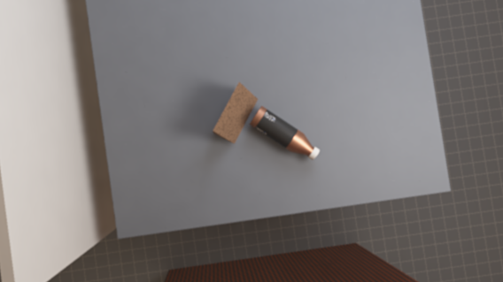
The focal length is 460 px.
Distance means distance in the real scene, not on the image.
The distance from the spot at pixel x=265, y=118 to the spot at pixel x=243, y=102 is 0.064 meters.
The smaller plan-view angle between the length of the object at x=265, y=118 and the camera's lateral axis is 34 degrees.
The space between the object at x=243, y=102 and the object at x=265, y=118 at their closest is 0.011 meters.
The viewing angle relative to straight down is 5 degrees.
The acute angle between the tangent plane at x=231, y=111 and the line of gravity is 31 degrees.
